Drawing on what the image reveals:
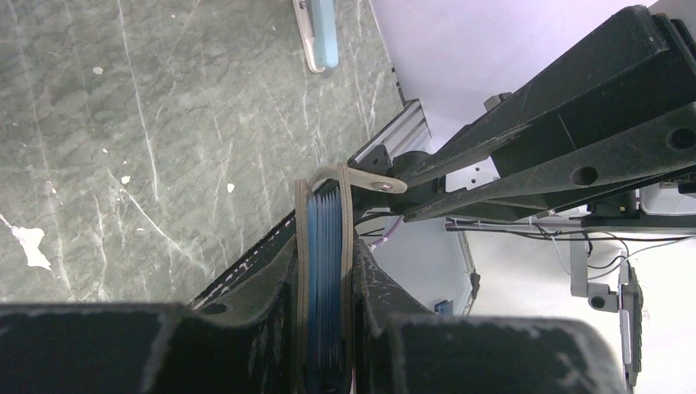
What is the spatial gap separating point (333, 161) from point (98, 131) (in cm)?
30.6

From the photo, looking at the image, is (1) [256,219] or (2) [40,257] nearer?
(2) [40,257]

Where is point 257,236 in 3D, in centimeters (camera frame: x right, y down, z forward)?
(-10.7, 4.5, 42.3)

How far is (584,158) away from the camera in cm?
15.0

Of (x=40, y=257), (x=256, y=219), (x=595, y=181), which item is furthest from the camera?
(x=256, y=219)

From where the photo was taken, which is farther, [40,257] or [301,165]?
[301,165]

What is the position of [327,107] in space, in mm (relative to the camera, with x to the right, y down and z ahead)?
(-29, -138, 530)

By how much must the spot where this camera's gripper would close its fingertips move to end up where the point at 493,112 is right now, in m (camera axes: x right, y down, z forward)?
(0.075, -0.058, 0.017)

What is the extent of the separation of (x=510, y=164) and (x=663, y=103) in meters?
0.061

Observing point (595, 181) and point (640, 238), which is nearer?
point (595, 181)

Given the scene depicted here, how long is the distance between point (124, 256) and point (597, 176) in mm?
350

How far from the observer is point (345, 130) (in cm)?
56.1

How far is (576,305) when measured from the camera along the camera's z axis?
3.300ft

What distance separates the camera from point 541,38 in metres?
0.577

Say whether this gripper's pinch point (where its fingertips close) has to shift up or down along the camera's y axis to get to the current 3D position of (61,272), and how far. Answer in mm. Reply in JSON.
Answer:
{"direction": "down", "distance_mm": 41}

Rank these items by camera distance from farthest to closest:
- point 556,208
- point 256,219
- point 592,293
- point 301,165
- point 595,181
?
1. point 592,293
2. point 301,165
3. point 256,219
4. point 556,208
5. point 595,181

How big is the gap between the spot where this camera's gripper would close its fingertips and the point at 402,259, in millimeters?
555

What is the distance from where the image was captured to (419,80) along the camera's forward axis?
2.393 feet

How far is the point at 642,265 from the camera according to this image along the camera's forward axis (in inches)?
33.32

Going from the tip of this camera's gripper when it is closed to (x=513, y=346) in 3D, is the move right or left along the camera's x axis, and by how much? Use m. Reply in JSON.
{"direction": "right", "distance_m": 0.021}

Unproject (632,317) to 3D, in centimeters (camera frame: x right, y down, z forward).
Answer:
(43.8, 18.1, 53.8)

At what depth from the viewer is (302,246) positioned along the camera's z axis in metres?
0.109

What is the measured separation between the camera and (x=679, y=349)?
95.2 centimetres

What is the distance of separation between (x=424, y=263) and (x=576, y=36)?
48.4 cm

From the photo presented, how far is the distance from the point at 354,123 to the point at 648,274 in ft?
2.770

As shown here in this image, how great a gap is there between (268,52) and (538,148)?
37.5 cm

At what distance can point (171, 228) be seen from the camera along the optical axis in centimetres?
34.5
